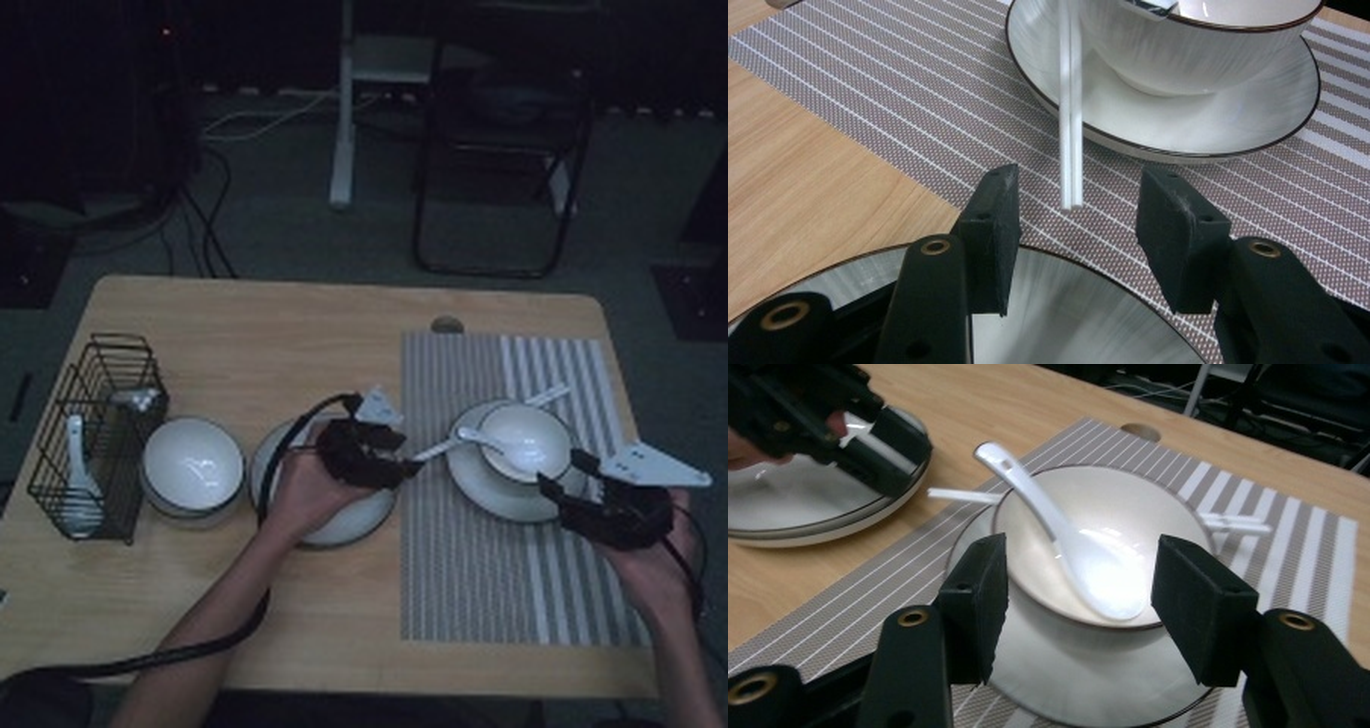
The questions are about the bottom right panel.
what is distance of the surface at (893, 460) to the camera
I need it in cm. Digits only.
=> 23.2
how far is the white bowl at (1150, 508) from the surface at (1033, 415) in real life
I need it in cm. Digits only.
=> 26.0
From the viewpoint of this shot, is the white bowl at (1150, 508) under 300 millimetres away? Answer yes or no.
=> yes
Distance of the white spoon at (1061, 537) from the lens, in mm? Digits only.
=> 192
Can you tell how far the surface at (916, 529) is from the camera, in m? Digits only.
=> 0.263
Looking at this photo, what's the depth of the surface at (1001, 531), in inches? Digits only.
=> 6.9
